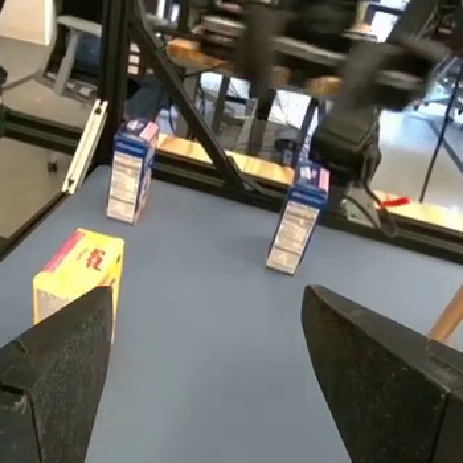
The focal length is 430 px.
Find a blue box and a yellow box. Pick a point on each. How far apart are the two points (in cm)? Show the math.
Blue box: pixel (304, 205), depth ≈ 48.3 cm
Yellow box: pixel (84, 266), depth ≈ 30.6 cm
Gap across the image ≈ 21.7 cm
Depth gap = 48.3 − 30.6 = 17.7 cm
Distance = √(gap across the image² + depth gap²) = √(21.7² + 17.7²) = 28.0 cm
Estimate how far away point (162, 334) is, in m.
0.43
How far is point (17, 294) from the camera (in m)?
0.44
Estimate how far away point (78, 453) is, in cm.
8.1
